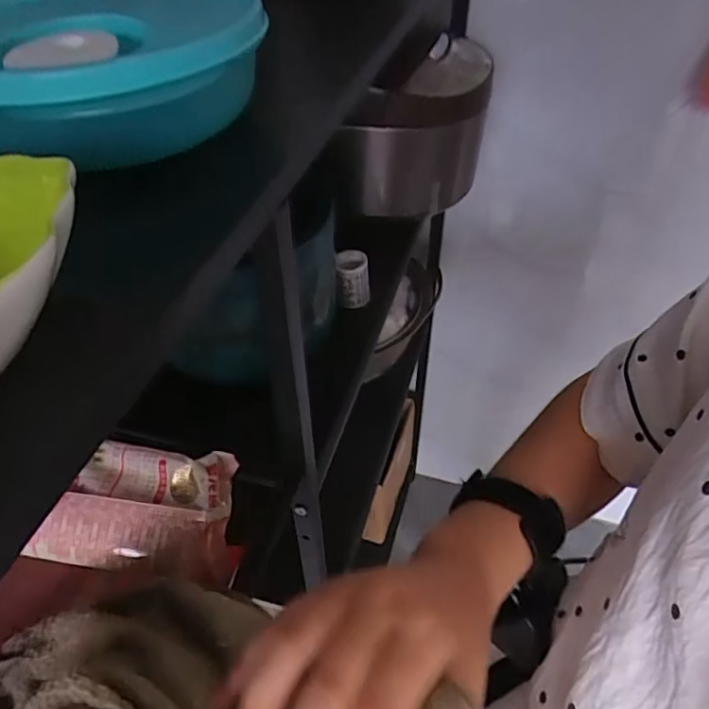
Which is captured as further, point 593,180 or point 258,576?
point 593,180

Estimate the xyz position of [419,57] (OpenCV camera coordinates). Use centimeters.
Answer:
(6.5, -29.8, 55.6)

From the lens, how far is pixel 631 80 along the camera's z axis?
1.260 m

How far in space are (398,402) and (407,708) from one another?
852mm

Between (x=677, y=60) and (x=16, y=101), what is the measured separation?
154.4 centimetres

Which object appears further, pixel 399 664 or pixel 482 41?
pixel 482 41

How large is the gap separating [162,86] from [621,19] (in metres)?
1.274

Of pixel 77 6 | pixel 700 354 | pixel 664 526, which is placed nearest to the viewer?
pixel 664 526

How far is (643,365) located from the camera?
0.336m

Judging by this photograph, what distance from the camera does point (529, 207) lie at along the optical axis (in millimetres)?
1268

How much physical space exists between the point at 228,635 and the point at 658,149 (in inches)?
62.72

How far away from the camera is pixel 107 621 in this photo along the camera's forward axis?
0.284 m

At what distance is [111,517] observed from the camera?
15.53 inches

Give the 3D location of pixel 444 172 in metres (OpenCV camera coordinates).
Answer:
(0.100, -0.201, 0.613)

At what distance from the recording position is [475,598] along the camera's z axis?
0.267m

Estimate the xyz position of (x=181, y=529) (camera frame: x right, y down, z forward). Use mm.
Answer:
(-122, 124, 390)

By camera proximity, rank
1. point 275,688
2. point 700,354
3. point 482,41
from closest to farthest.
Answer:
point 275,688 < point 700,354 < point 482,41

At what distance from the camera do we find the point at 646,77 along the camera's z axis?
127.8 centimetres

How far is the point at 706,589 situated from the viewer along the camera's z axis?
0.202 m

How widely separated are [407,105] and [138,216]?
327 mm

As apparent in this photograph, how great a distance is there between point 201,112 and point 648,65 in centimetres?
138.9

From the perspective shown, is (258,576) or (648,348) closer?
(648,348)

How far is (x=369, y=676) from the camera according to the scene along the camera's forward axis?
20.2 cm
